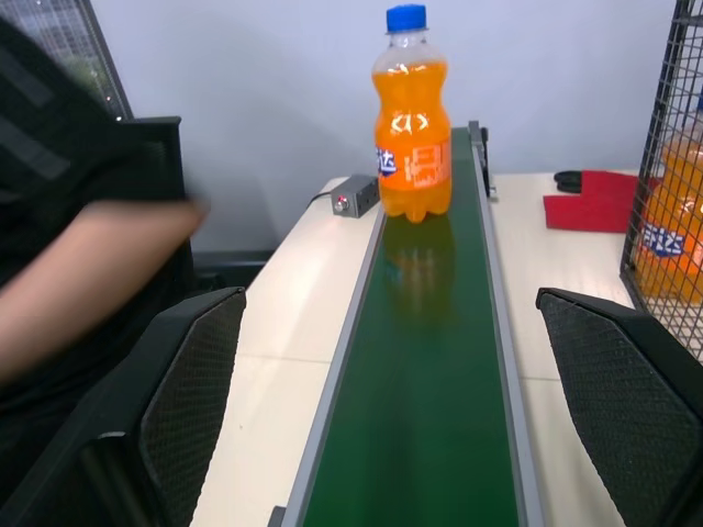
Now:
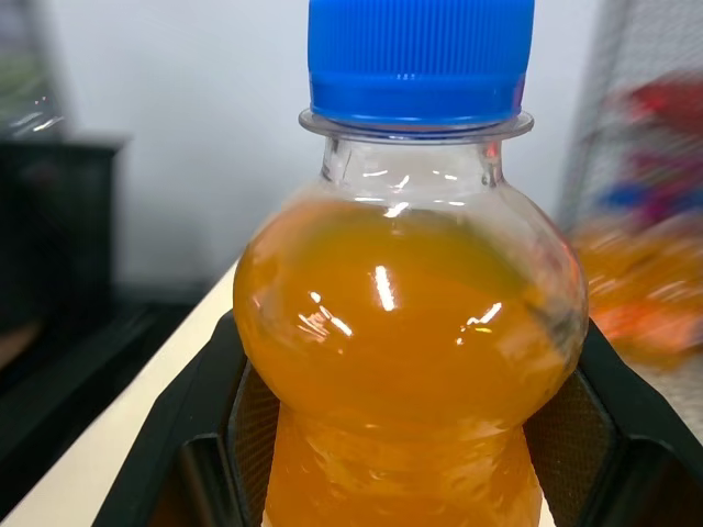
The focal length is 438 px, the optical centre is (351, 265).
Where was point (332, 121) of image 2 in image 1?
moved
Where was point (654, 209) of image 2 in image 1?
out of view
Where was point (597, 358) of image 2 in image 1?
on the gripper
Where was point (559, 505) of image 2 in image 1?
on the gripper
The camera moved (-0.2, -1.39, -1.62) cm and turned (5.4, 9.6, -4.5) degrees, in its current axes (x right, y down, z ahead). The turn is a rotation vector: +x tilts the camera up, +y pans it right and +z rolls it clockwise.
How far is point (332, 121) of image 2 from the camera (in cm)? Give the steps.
Match in image 1: it moved, so can't triangulate
Estimated depth ~ 6.4 cm
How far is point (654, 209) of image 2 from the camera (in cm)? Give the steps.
Match in image 1: out of view, so can't triangulate
Estimated depth ~ 35.0 cm
